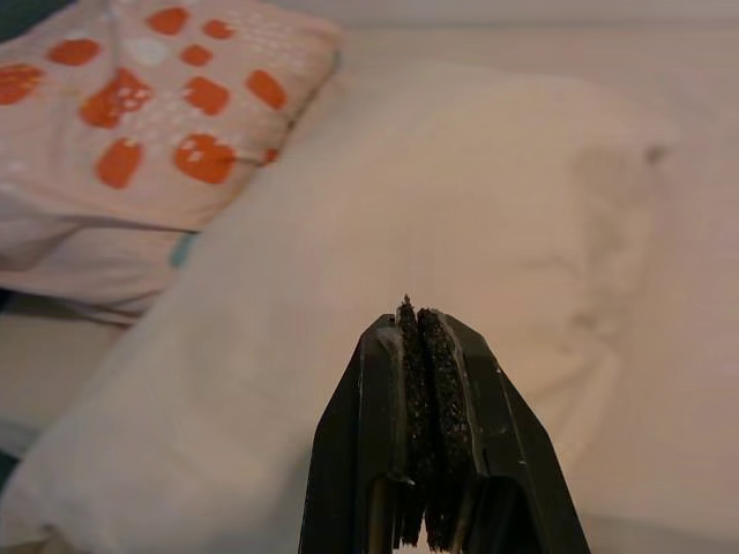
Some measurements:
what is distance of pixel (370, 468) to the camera Approximately 6.5 centimetres.
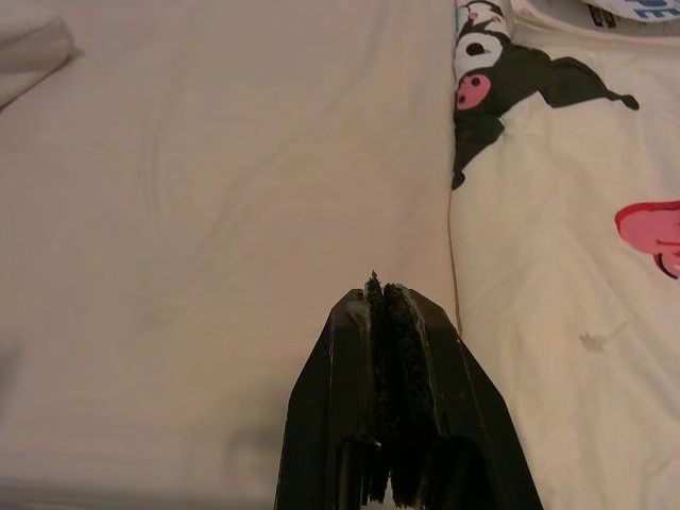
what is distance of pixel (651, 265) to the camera Approximately 31.3 centimetres.
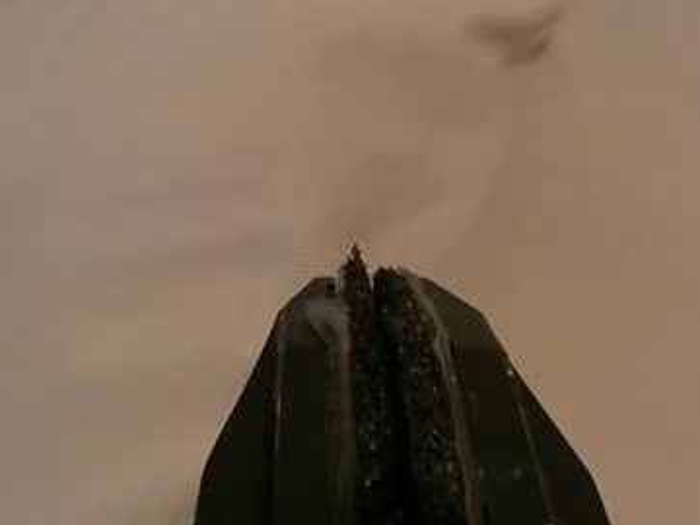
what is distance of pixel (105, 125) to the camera Approximately 29.7 centimetres.
